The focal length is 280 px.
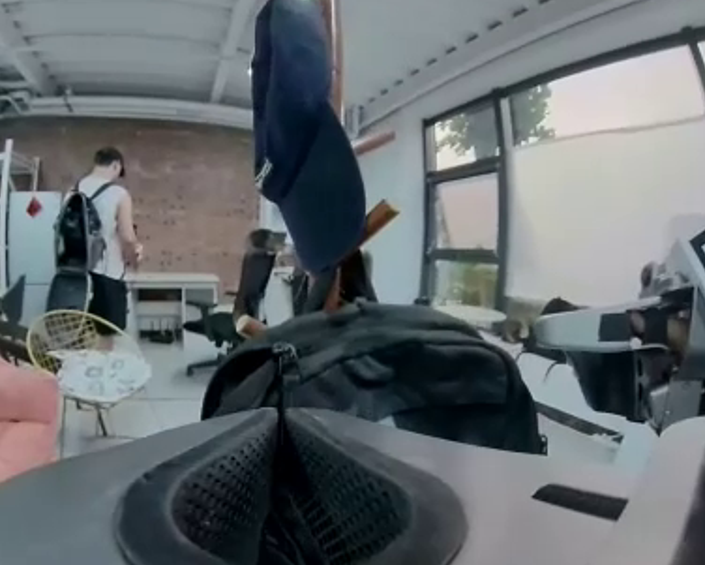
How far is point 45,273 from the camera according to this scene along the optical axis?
1.523 meters

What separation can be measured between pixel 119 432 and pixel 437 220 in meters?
3.326

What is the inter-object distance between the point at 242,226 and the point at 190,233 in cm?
62.2

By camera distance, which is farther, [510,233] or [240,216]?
[240,216]

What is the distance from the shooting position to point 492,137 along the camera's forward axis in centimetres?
250.7

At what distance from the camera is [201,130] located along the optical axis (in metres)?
2.662

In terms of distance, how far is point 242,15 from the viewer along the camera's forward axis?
4.678ft

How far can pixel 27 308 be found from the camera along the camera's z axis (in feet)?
4.697

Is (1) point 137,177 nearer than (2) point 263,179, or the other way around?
(2) point 263,179

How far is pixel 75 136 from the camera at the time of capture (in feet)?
6.093

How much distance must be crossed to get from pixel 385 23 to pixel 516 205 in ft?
6.147

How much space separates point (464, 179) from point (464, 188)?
9.5 cm

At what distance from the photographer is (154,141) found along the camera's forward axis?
238.2 cm

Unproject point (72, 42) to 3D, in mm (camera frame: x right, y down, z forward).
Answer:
(-2194, -2096, 1154)

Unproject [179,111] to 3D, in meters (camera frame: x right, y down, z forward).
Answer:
(-1.704, -1.810, 2.277)

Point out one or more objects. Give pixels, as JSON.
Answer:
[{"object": "backpack", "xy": [389, 366]}]

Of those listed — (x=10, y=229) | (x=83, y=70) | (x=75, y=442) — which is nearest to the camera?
(x=75, y=442)

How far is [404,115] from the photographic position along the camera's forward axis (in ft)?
9.990
